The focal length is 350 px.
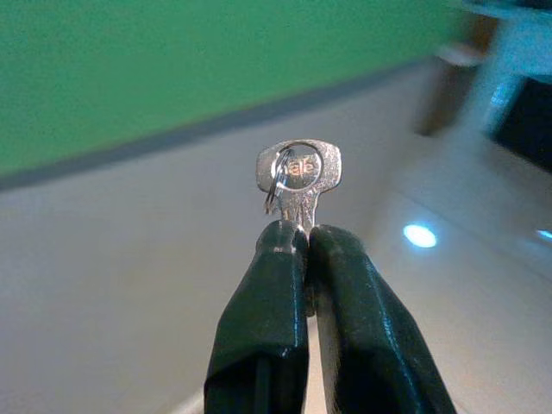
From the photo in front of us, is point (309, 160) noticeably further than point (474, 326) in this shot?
No

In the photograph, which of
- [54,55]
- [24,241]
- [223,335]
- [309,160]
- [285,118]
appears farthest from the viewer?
[285,118]

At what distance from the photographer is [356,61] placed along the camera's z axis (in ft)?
1.264

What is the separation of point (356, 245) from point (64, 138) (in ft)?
0.703

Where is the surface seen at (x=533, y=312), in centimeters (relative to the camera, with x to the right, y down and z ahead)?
(66.7, 27.8, 90.1)

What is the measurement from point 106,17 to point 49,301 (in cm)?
22.6

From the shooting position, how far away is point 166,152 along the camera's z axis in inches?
11.07

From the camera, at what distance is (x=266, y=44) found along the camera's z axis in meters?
0.287

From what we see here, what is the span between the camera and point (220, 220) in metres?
0.381

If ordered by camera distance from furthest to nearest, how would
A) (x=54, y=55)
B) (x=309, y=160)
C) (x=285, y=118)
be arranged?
1. (x=285, y=118)
2. (x=54, y=55)
3. (x=309, y=160)

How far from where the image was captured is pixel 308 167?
4.66 inches

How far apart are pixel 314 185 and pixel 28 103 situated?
18.3 cm

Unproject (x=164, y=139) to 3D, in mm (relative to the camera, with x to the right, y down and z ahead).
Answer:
(-89, -52, 271)

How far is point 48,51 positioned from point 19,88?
0.026m

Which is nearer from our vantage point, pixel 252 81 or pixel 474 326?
pixel 252 81

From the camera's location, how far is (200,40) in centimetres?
24.7

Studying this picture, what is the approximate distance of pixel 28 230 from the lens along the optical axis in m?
0.241

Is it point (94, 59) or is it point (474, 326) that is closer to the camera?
point (94, 59)

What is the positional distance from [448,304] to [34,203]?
929mm

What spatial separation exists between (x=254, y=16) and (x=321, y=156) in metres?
0.195

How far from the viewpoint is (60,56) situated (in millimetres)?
196

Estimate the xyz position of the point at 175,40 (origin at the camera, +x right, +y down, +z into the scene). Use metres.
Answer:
(-0.070, -0.113, 0.234)

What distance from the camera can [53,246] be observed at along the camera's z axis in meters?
0.260
